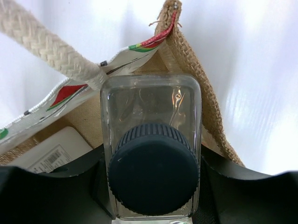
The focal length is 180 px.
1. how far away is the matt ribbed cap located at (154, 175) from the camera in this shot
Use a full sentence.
From the viewpoint of this photo, the matt ribbed cap located at (154, 175) is 7 cm away.
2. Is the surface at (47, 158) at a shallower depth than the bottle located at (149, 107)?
No
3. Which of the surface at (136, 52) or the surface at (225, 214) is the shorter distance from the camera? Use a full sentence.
In this photo, of the surface at (136, 52) and the surface at (225, 214), the one closer to the camera is the surface at (225, 214).
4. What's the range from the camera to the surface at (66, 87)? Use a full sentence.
Looking through the camera, the surface at (66, 87) is about 9 cm away.
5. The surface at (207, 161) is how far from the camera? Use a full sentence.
From the viewpoint of this photo, the surface at (207, 161) is 8 cm away.
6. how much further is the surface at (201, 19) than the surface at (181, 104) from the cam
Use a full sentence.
Subtracting the depth of the surface at (181, 104) from that of the surface at (201, 19) gives 13 cm.
